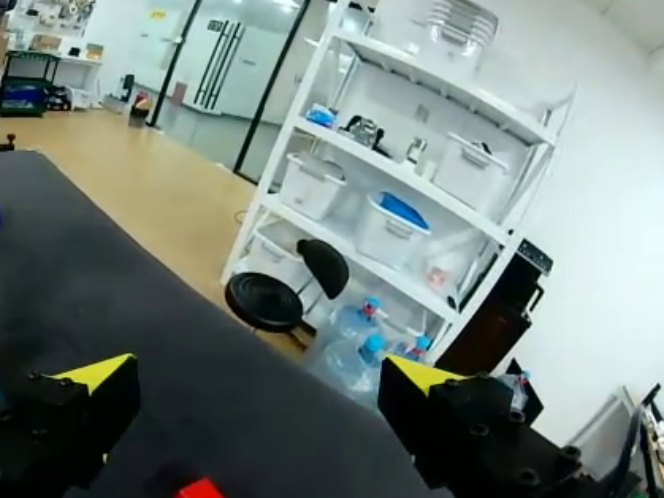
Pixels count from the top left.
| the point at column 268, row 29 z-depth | 299.8 cm |
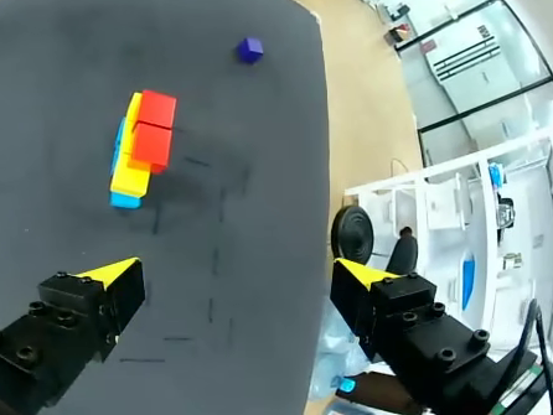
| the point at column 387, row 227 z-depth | 145.3 cm |
